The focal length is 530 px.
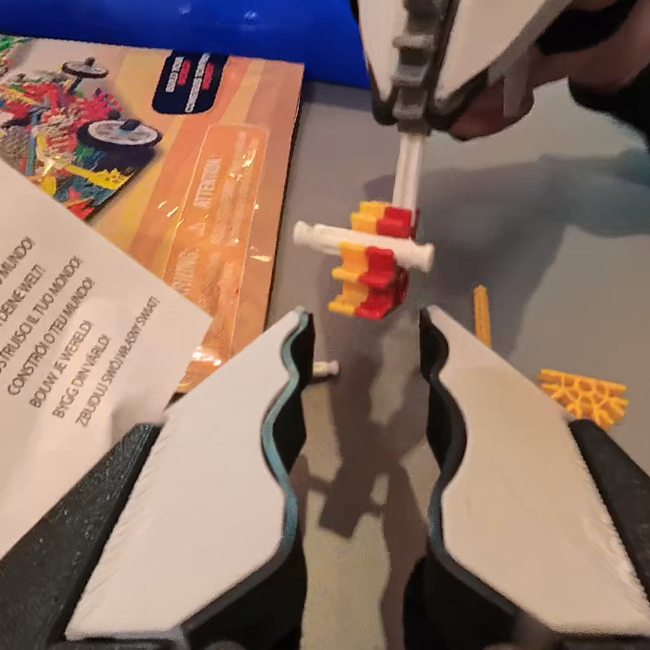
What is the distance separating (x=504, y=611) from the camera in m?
0.06

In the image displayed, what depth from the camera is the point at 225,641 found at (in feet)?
0.21

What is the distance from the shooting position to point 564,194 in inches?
12.82

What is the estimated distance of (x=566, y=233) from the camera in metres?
0.30

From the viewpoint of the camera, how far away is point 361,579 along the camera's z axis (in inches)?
6.87

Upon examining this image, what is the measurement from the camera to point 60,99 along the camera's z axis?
12.85 inches

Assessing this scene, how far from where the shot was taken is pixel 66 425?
0.275 ft
